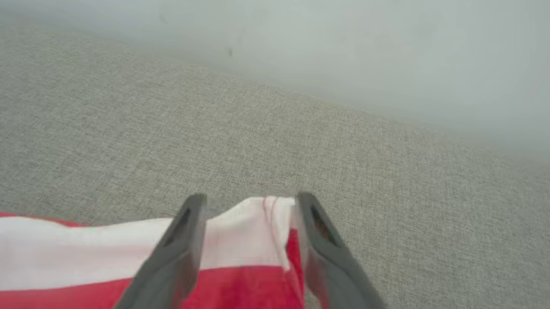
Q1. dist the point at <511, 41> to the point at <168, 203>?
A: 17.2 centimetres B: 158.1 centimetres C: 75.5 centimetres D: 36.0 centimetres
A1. D

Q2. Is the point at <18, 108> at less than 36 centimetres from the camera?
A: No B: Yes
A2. B

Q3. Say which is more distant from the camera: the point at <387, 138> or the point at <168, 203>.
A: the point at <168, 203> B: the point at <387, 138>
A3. B

